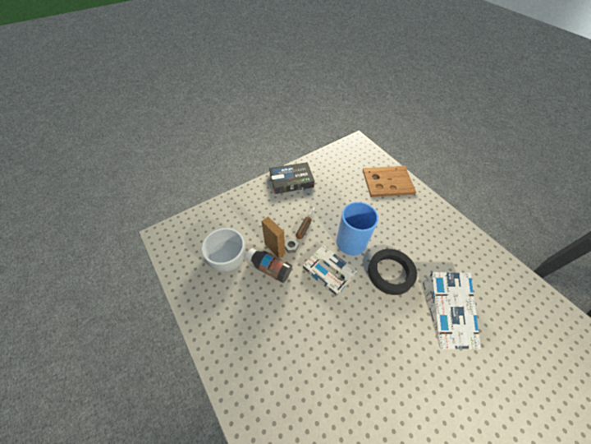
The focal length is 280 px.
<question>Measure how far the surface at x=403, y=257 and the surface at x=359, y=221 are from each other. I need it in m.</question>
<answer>0.14</answer>
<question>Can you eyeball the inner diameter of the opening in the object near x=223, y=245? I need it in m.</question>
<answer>0.09</answer>
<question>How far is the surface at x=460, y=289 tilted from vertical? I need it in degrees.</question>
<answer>69</answer>
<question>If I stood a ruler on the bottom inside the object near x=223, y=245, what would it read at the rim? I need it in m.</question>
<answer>0.05</answer>
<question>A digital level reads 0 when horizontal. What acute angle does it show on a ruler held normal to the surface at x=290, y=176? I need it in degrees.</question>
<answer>90</answer>
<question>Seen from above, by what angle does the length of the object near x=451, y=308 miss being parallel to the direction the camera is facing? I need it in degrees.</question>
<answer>1</answer>
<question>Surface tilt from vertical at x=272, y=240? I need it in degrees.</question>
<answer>0</answer>
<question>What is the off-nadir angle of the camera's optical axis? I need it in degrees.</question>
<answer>35</answer>
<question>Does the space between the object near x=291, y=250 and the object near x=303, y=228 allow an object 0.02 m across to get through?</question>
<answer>No.</answer>
